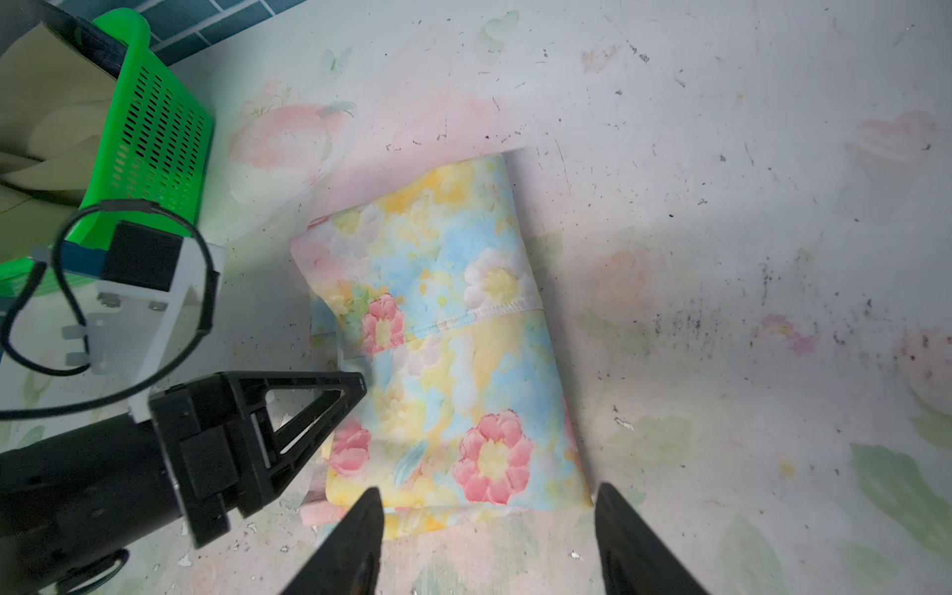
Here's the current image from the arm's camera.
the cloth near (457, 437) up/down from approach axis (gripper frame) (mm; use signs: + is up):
-74
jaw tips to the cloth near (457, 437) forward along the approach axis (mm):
93
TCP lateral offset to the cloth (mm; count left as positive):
+14
